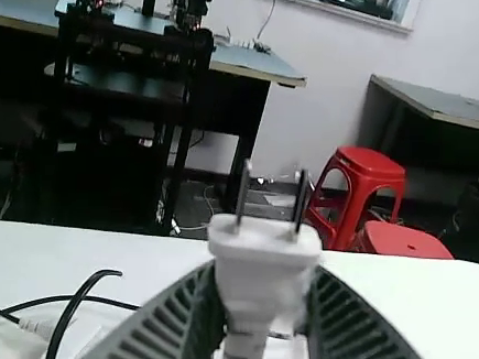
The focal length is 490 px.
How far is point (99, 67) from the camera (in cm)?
140.8
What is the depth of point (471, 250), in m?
2.158
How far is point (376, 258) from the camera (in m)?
0.632
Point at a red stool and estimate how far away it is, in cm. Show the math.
Pixel: (380, 237)
Edges: (356, 235), (440, 243)
Apparent size = √((440 − 356)² + (243 − 235)²) = 84 px
True size ≈ 26.9 cm
Depth = focal length × true size / apparent size = 490 × 26.9 / 84 = 156.9 cm
